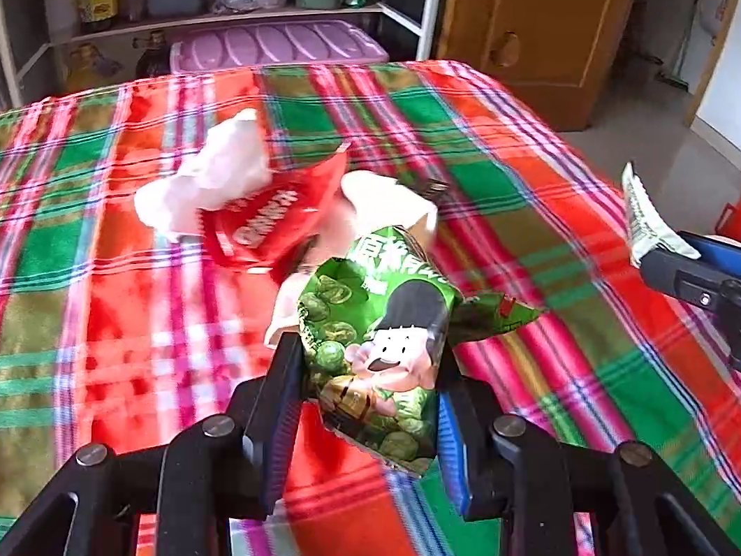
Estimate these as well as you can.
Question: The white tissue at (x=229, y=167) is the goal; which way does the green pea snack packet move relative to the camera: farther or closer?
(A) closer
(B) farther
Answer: (B) farther

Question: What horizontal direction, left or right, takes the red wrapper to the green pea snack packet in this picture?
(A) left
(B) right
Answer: (B) right

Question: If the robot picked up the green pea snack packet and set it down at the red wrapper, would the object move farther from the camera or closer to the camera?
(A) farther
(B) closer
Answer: (A) farther

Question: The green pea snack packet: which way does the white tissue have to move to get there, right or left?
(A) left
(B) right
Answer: (B) right

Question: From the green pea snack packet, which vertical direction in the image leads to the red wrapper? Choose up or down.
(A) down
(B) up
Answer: (B) up

